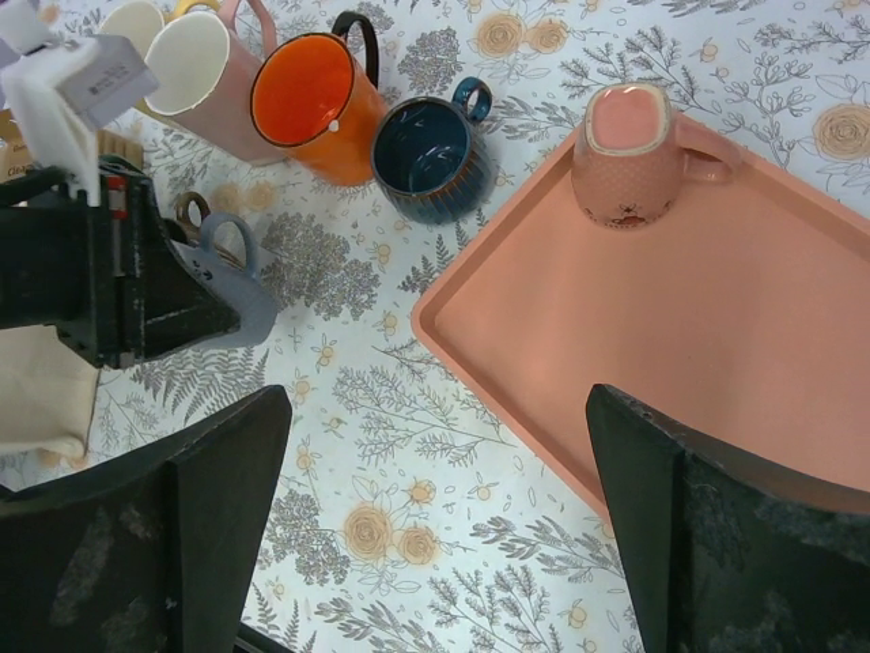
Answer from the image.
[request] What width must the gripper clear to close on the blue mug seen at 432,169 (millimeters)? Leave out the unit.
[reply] 80
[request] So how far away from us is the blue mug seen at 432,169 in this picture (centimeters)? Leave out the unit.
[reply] 42.9
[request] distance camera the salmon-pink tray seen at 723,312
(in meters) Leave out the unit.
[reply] 0.336
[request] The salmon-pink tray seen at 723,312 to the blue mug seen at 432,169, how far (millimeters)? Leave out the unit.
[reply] 239
